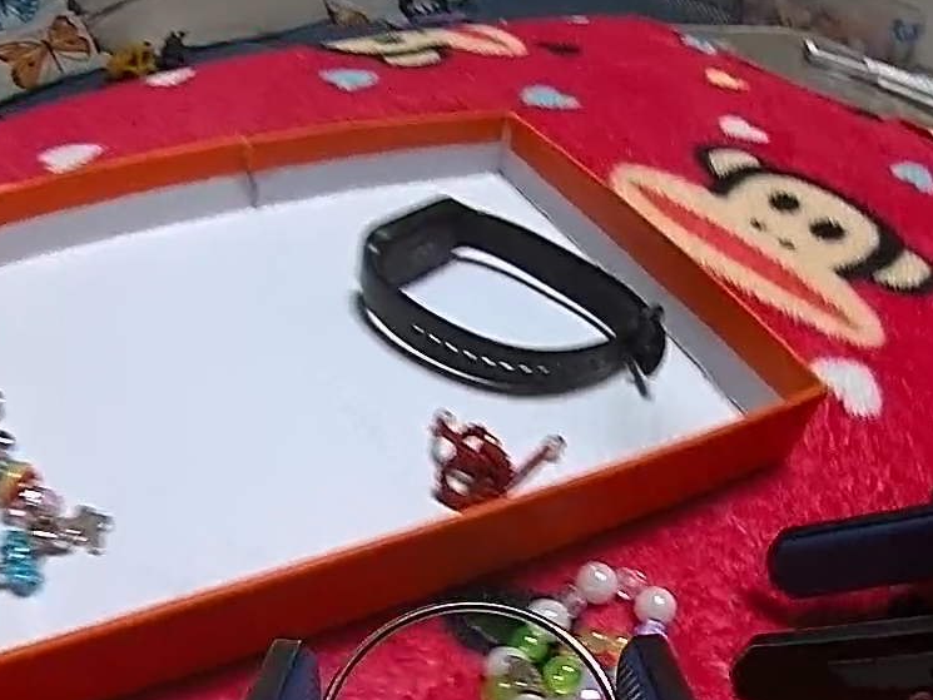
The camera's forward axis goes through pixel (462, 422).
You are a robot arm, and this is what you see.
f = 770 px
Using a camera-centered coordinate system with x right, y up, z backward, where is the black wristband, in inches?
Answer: (-0.8, 2.7, -9.8)
